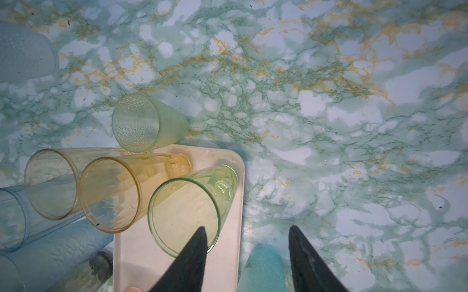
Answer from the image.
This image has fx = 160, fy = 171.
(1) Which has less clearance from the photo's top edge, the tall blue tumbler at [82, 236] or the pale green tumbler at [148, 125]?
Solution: The pale green tumbler
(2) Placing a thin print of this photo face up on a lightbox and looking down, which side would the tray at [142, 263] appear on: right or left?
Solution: Left
